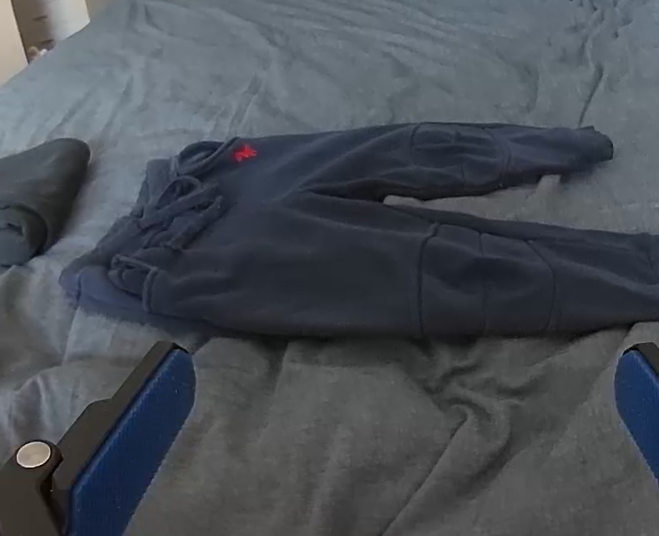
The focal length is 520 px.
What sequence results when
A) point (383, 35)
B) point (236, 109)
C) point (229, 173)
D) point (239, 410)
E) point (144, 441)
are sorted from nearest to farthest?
point (144, 441)
point (239, 410)
point (229, 173)
point (236, 109)
point (383, 35)

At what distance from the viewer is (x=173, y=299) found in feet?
1.132

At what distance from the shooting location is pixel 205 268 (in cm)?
37.2

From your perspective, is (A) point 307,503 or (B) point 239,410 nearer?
(A) point 307,503

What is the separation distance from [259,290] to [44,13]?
3638 mm

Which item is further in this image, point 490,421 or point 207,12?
point 207,12

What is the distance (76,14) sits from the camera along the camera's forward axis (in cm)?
282.1

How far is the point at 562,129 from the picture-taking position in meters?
0.465

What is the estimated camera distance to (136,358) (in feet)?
1.131

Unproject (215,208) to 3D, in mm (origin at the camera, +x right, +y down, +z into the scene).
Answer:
(-98, -49, 436)

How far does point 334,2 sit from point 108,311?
2.953 ft

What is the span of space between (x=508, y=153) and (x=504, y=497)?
337mm

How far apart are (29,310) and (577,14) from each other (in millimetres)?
942

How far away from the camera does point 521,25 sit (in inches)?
30.11

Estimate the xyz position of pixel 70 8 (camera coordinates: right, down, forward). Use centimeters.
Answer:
(-178.5, -160.6, 280.7)

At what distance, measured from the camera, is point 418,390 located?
0.959 feet

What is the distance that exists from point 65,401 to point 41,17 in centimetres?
367.6

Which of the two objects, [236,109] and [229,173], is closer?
[229,173]

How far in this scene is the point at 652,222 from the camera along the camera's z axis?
35.8 centimetres

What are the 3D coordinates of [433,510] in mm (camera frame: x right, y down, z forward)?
(47, 122, 234)

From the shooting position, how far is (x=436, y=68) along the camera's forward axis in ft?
2.185

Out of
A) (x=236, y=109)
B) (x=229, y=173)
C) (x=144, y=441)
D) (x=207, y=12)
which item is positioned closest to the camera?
(x=144, y=441)

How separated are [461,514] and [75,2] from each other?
3574 millimetres
